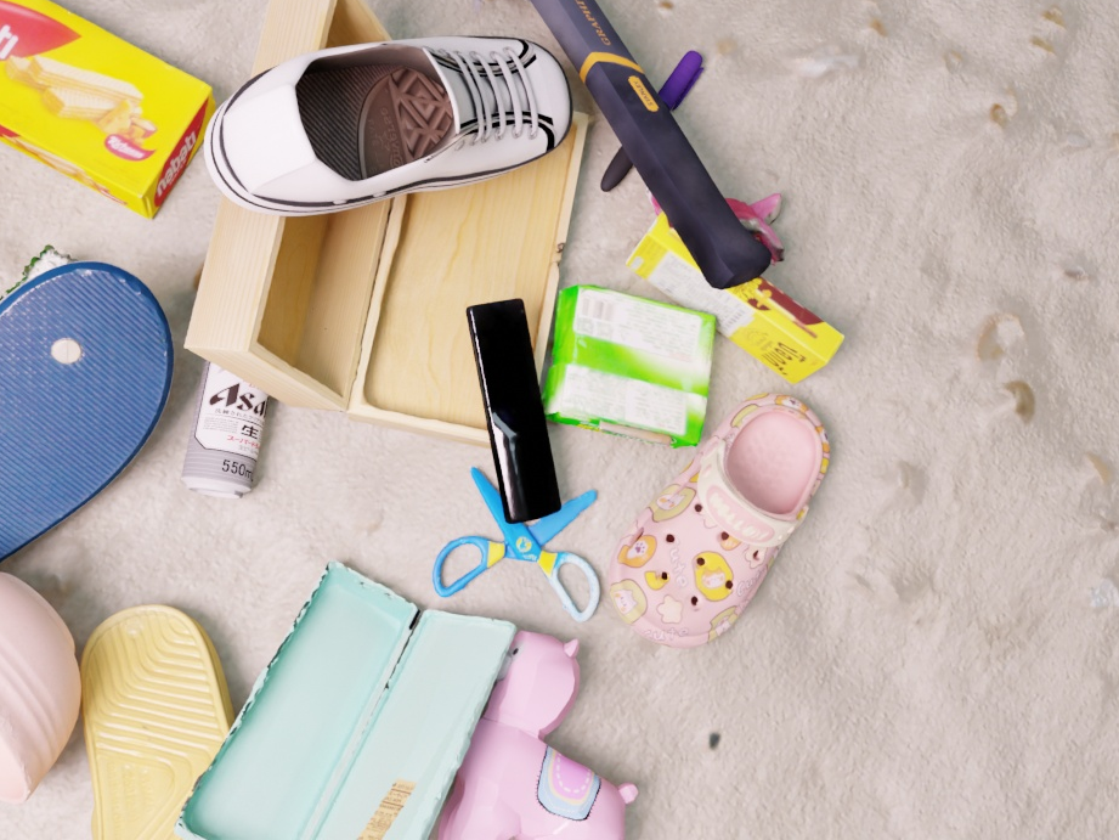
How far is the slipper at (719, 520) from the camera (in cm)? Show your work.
Opposite edges: (812, 410), (637, 633)
Physical size parallel to the image plane ≈ 18.4 cm
Size in pixels = √((812 − 637)² + (633 − 410)²) = 283 px
Focal length ≈ 1110 px
Distance = focal length × physical size ÷ size in pixels = 1110 × 18.4 ÷ 283 = 72.2 cm
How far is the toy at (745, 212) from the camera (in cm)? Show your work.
Opposite edges: (652, 207), (782, 203)
Physical size parallel to the image plane ≈ 9.1 cm
Size in pixels = √((782 − 652)² + (207 − 203)²) = 130 px
Distance = focal length × physical size ÷ size in pixels = 1110 × 9.1 ÷ 130 = 77.7 cm
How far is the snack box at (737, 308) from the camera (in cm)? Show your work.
Opposite edges: (643, 236), (827, 363)
Physical size parallel to the image plane ≈ 15.3 cm
Size in pixels = √((827 − 643)² + (363 − 236)²) = 224 px
Distance = focal length × physical size ÷ size in pixels = 1110 × 15.3 ÷ 224 = 75.8 cm
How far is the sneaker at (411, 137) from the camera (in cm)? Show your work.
Opposite edges: (204, 158), (569, 84)
Physical size parallel to the image plane ≈ 21.2 cm
Size in pixels = √((569 − 204)² + (158 − 84)²) = 372 px
Distance = focal length × physical size ÷ size in pixels = 1110 × 21.2 ÷ 372 = 63.3 cm
